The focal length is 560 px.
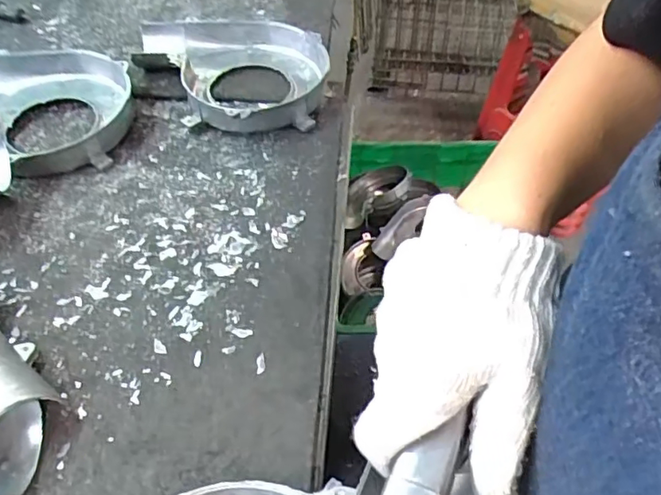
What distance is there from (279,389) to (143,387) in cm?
8.5

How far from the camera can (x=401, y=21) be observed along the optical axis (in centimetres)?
141.6

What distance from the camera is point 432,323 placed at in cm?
26.0

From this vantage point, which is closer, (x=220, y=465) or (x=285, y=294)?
(x=220, y=465)

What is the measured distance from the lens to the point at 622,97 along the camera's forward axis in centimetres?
28.6

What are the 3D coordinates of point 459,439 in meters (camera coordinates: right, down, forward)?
(0.059, 0.087, 0.254)

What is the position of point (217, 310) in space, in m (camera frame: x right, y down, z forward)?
(-0.078, 0.044, 0.384)

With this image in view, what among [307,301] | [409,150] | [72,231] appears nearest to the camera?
[307,301]

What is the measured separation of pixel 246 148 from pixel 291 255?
5.37 inches

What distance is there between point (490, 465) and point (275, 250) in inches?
8.94

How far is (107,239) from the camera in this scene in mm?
427

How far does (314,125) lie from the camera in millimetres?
518

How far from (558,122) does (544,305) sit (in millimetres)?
99

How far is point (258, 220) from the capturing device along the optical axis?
1.451ft

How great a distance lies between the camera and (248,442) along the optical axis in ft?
1.040

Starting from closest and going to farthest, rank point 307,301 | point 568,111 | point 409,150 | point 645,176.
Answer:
1. point 645,176
2. point 568,111
3. point 307,301
4. point 409,150

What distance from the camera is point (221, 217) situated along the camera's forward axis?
445mm

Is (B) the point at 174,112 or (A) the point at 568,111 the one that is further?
(B) the point at 174,112

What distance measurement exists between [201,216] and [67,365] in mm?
150

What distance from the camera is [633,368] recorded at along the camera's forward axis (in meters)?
0.190

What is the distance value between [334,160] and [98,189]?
0.202 meters

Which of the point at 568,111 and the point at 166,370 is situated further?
the point at 166,370

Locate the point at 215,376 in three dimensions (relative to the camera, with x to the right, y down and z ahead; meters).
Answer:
(-0.072, 0.080, 0.348)
